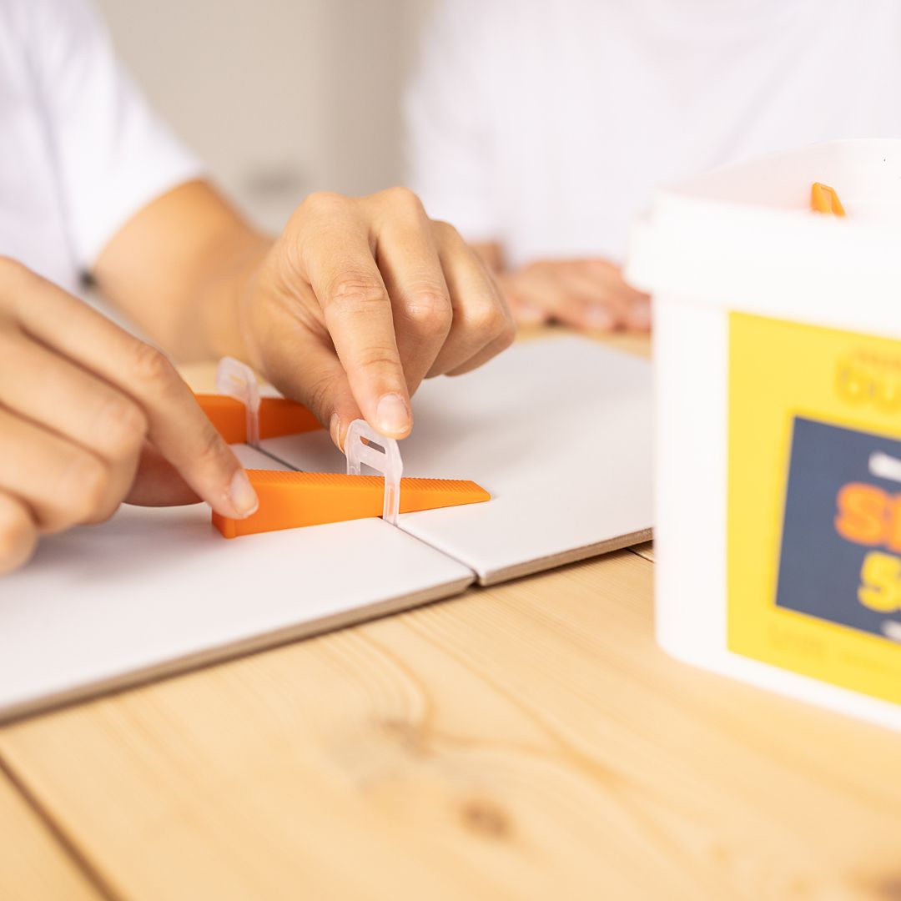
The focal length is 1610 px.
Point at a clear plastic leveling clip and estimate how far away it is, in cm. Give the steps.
Location: (376, 460)
Edges: (354, 420), (396, 524)
Size in pixels = √((396 − 354)² + (524 − 420)²) = 112 px
Real size ≈ 3.6 cm
Distance from the camera = focal length × real size / size in pixels = 1610 × 3.6 / 112 = 51.8 cm
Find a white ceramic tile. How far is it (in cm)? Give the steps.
Location: (527, 457)
Edges: (268, 449), (651, 443)
Size in pixels = √((651 − 268)² + (449 − 443)²) = 383 px
Real size ≈ 13.5 cm
Distance from the camera = focal length × real size / size in pixels = 1610 × 13.5 / 383 = 56.7 cm
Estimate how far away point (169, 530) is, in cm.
48.7
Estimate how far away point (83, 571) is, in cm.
45.9
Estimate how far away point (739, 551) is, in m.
0.41
